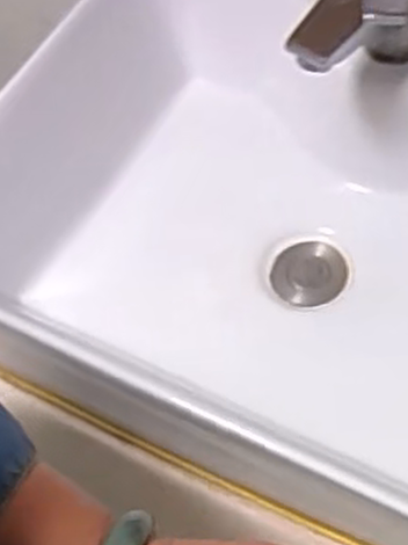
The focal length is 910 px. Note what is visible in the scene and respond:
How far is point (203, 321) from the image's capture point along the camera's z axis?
0.714 metres

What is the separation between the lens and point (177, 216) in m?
0.757

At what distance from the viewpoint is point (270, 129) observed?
2.548 feet

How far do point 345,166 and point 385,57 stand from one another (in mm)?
104

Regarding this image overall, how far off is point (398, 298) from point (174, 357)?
0.591 feet

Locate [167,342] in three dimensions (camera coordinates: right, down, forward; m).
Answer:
(-0.028, 0.054, 0.706)

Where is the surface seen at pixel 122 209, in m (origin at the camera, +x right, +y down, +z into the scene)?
(-0.066, -0.051, 0.764)

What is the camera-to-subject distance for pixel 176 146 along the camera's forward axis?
790mm

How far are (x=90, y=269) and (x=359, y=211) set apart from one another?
223 millimetres

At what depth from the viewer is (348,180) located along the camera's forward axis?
75.2 centimetres

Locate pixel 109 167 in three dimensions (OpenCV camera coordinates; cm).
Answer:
(-7.8, -8.7, 78.1)

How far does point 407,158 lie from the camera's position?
0.729 metres

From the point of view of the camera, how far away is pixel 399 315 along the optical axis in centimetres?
69.3

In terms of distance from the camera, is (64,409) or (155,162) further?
(155,162)

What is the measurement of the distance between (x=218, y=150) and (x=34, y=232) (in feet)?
0.556

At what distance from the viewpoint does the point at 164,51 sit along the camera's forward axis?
81.4cm

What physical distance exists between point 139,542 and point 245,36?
504mm

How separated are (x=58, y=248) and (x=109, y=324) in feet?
0.255

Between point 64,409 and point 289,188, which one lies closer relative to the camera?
point 64,409

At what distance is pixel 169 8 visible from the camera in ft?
2.639
